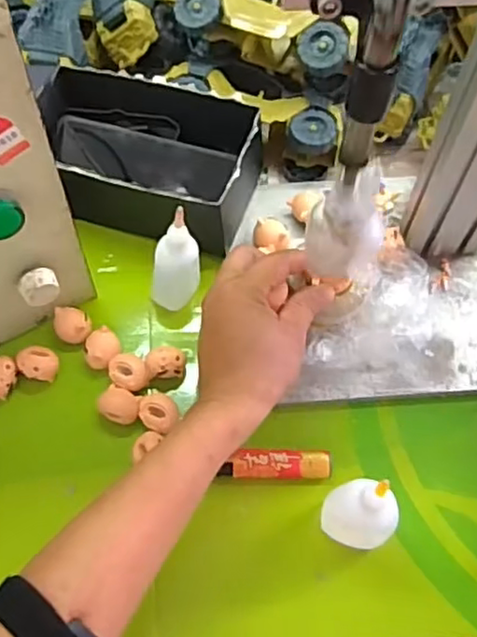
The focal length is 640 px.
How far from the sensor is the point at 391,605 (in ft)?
1.36

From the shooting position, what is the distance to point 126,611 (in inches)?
13.02

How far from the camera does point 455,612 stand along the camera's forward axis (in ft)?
1.34

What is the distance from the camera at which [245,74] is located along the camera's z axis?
0.57 m

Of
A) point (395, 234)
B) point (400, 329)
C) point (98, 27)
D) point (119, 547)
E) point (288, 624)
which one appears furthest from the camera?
point (98, 27)

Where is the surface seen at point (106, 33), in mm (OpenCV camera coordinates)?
(-119, -258, 585)

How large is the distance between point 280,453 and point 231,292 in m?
0.12

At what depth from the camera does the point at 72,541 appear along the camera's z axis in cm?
33.0

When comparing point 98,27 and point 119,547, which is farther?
point 98,27

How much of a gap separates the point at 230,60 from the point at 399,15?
0.34m

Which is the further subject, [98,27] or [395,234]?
[98,27]

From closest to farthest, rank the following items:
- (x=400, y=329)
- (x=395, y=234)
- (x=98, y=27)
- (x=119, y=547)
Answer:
1. (x=119, y=547)
2. (x=400, y=329)
3. (x=395, y=234)
4. (x=98, y=27)

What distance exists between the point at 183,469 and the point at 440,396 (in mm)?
221

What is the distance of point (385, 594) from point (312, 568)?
0.164 feet

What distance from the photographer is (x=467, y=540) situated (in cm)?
43.0

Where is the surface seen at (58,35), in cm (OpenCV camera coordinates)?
(-15.4, -24.2, 55.3)

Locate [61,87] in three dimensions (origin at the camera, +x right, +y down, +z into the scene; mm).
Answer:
(-151, -196, 546)

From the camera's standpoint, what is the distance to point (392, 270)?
19.83 inches

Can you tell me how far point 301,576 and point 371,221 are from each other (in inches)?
9.39

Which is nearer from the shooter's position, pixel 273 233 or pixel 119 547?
pixel 119 547

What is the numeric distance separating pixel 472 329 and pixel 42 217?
1.084ft

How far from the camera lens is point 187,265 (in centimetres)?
47.9

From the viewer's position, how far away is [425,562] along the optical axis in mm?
424
